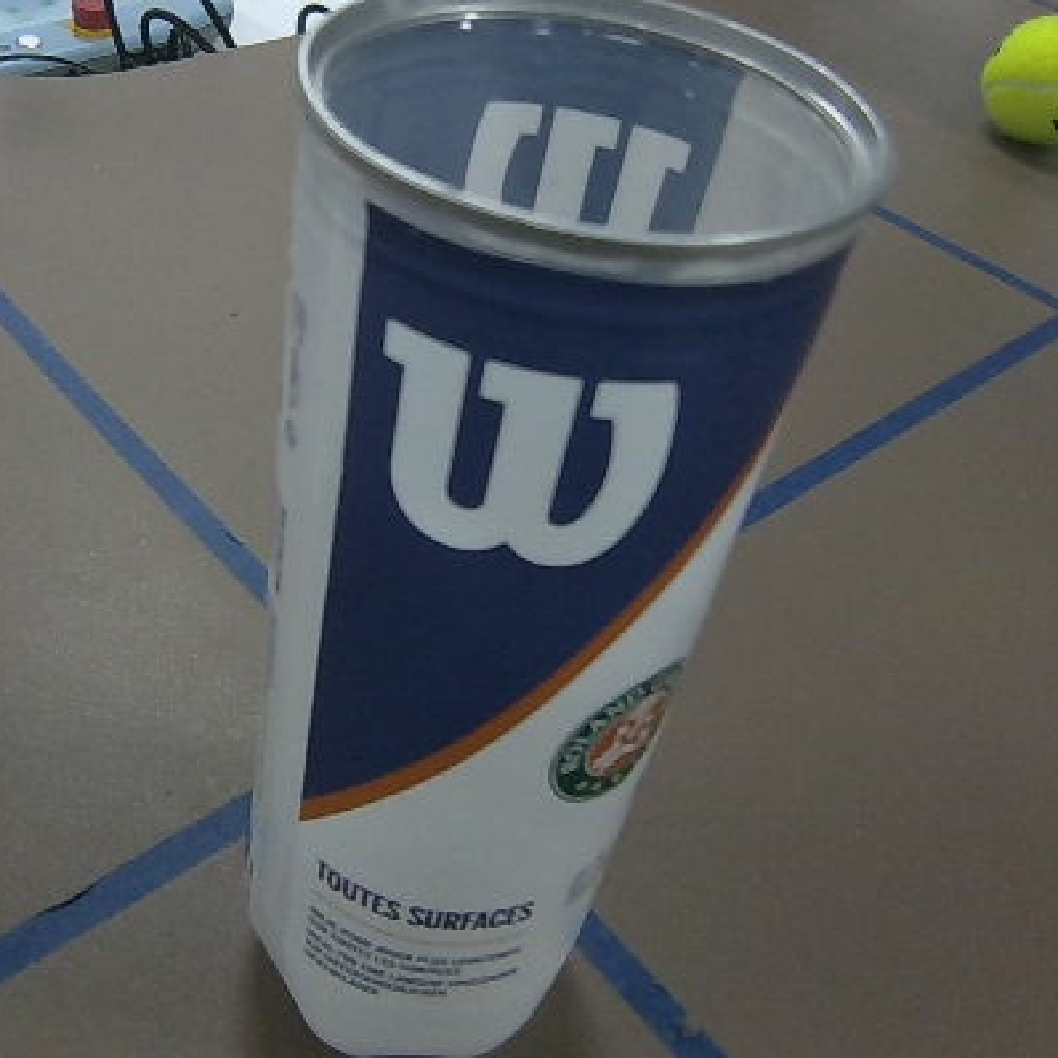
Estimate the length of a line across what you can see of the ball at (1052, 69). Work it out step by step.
Actual span: about 6.8 cm
Edge pixels: (1052, 14), (1052, 142)
Apparent span = 142 - 14 = 128 px
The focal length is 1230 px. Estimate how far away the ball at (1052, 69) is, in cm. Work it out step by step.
Distance from the camera = focal length * actual span / apparent span = 1230 * 6.8 / 128 = 65.3 cm
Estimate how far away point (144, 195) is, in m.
0.546
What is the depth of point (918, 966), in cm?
29.8
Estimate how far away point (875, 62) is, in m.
0.759
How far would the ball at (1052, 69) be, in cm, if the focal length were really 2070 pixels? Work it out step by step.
Distance from the camera = focal length * actual span / apparent span = 2070 * 6.8 / 128 = 110.0 cm
